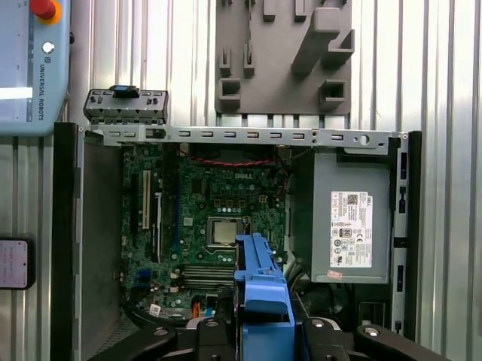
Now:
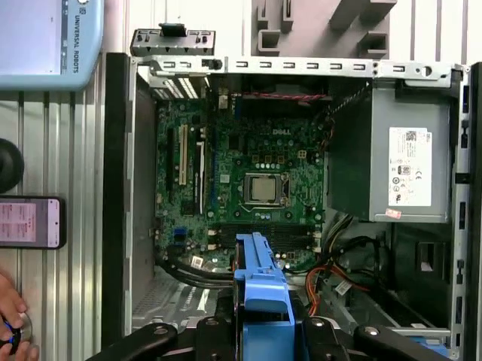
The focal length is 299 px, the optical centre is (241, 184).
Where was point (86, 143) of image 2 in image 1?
hidden
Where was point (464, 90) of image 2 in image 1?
[402, 157]
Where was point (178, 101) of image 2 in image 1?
[143, 146]
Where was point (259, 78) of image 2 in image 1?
[203, 145]
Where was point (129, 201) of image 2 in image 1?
[77, 264]
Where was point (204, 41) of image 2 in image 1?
[155, 103]
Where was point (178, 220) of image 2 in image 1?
[143, 262]
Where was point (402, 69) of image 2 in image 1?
[340, 138]
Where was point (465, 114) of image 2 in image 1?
[403, 180]
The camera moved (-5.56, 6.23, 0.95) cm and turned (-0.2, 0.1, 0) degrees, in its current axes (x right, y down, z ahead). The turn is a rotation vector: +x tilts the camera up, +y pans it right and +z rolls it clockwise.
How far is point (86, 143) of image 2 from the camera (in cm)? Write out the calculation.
Same point in image 1: hidden, so can't triangulate
Depth ≈ 45.0 cm
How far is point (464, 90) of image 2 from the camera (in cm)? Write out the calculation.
Same point in image 1: (402, 157)
Lens distortion: small
With the camera's turn undone = (402, 157) rotated by (0.2, -0.1, 0) degrees = (401, 156)
Parallax in y = 156 - 90 = 66 px
Pixels from centre = 156 - 184 = -28 px
Depth = (focal length × move down - pixels from centre × move ahead) / parallax = (299 × 6.23 - (-28) × 0.95) / 66 = (1862.77 - (-26.6)) / 66 = 1889.37 / 66 = 28.6 cm
